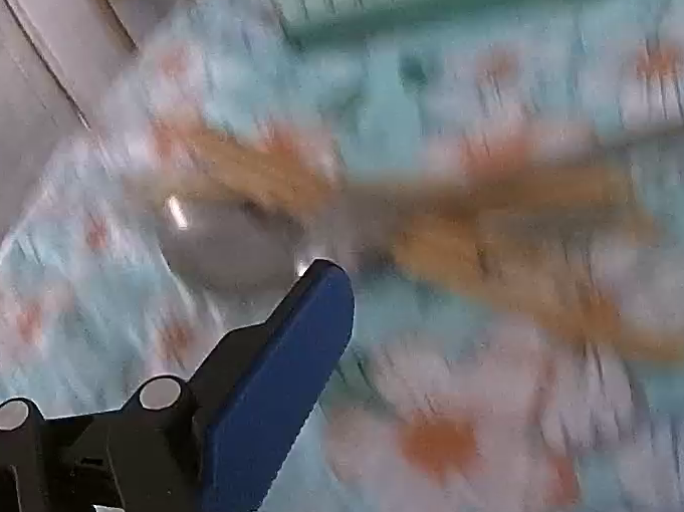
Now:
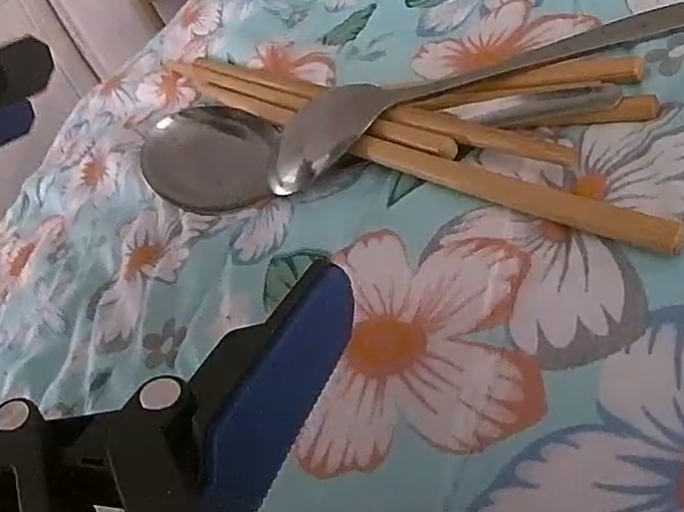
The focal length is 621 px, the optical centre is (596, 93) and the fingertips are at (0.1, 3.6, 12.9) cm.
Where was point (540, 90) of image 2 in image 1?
[548, 207]
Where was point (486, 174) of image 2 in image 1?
[508, 287]
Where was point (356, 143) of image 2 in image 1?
[382, 249]
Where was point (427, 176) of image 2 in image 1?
[453, 285]
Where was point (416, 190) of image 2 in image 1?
[445, 299]
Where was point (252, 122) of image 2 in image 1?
[267, 211]
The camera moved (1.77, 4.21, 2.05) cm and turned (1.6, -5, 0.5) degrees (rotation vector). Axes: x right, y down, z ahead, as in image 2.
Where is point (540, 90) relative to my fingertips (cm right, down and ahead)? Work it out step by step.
Same point in image 1: (548, 207)
Lens distortion: small
Without the rotation = (548, 207) rotated by (-1.6, 5, -0.5) degrees = (603, 225)
Parallax in y = 225 - 90 = 135 px
Pixels from centre = 225 - 93 = 132 px
Depth = (focal length × move down - pixels from centre × move ahead) / parallax = (621 × 4.21 - 132 × 2.05) / 135 = (2614.41 - 270.6) / 135 = 2343.81 / 135 = 17.4 cm
Right of the camera = (x - centre x) × depth / focal length = (540 - 596) × 17.4 / 621 = -1.6 cm
Down from the camera = (y - centre y) × depth / focal length = (90 - 93) × 17.4 / 621 = -0.1 cm
From the fingertips = (right, down, depth) - fingertips = (-1.6, -0.1, 17.4) - (0.1, 3.6, 12.9) = (-1.7, -3.7, 4.5) cm
Between the fingers? no
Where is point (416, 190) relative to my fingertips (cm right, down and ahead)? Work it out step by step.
Same point in image 1: (445, 299)
Lens distortion: too large to triangulate
Depth by eye ≈ 16.1 cm
Right of the camera ≈ -4.9 cm
Down from the camera ≈ 2.6 cm
From the fingertips = (right, down, depth) - fingertips = (-4.9, 2.6, 16.1) - (0.1, 3.6, 12.9) = (-5.0, -1.0, 3.2) cm
Between the fingers? no
